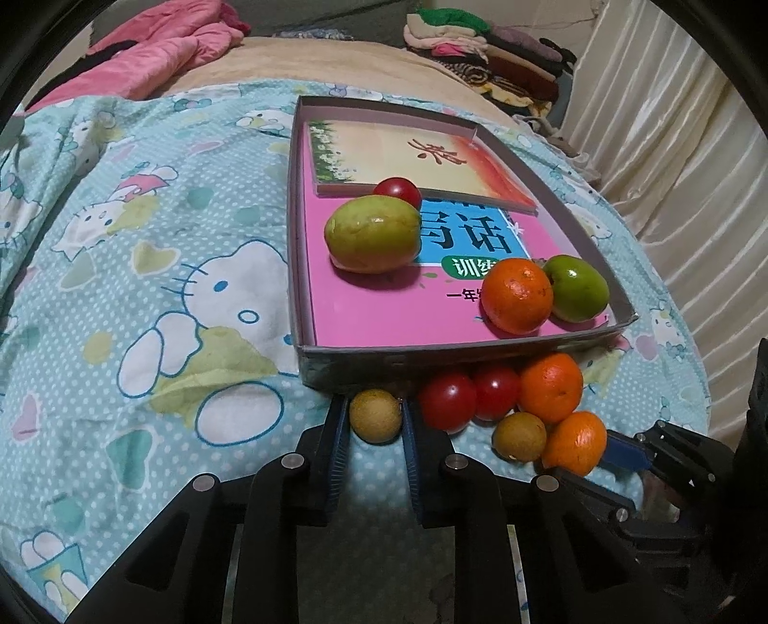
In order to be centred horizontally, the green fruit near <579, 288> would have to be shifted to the left.
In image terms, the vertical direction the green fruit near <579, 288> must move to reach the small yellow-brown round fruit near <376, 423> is down.
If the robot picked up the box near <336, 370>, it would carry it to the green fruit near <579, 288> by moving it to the right in the frame.
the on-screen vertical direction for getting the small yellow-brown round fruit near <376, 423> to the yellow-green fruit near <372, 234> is up
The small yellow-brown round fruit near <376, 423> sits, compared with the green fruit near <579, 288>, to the left in the photo.
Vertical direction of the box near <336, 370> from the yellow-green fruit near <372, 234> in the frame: down
